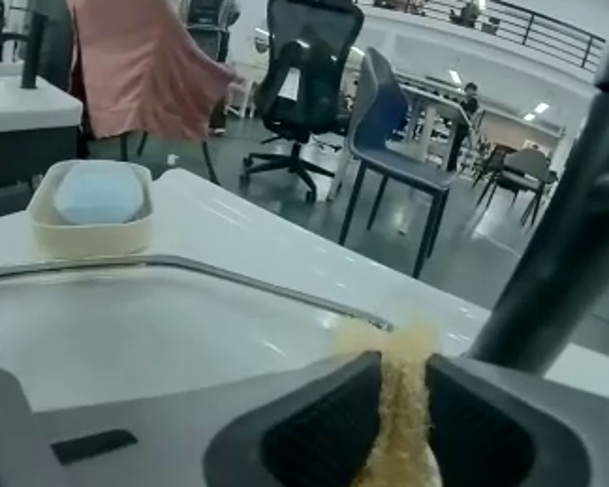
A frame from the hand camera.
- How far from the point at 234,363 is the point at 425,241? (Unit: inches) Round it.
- ~40 inches
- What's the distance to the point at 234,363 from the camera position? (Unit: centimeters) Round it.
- Somewhere near 13 centimeters.
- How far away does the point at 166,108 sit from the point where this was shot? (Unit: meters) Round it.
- The depth is 1.07 meters.
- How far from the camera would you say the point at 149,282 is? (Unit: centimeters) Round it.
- Roughly 15 centimeters from the viewpoint.
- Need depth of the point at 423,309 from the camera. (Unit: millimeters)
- I'd estimate 163 millimeters.
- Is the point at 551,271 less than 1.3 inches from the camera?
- No.
